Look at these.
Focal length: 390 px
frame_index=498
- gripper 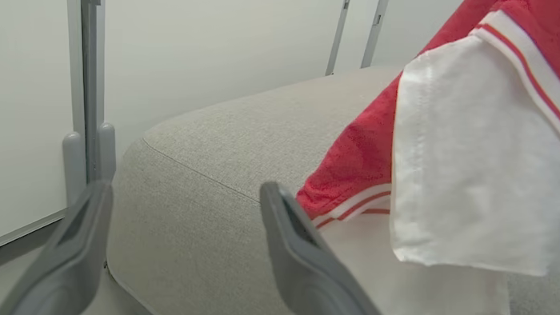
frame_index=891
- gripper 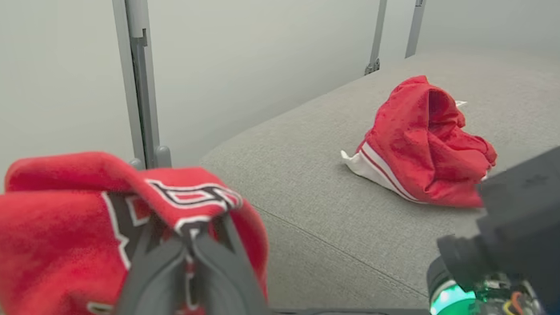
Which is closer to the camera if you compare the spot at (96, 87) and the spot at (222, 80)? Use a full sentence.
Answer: In the depth comparison of the spot at (96, 87) and the spot at (222, 80), the closer one is the spot at (96, 87).
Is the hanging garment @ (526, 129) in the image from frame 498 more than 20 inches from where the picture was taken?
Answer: no
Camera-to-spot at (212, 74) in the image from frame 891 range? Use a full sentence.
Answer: Looking through the camera, the spot at (212, 74) in the image from frame 891 is about 36 inches away.
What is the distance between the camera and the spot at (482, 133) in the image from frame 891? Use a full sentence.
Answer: The distance between the lens and the spot at (482, 133) in the image from frame 891 is 25 inches.
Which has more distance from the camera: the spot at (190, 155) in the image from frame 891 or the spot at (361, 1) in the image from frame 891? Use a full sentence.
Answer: Between the spot at (361, 1) in the image from frame 891 and the spot at (190, 155) in the image from frame 891, the one lying at greater depth is the spot at (361, 1) in the image from frame 891.
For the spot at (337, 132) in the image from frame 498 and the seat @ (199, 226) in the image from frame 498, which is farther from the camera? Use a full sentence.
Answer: Seen from the camera, of the spot at (337, 132) in the image from frame 498 and the seat @ (199, 226) in the image from frame 498 the further one is the spot at (337, 132) in the image from frame 498.
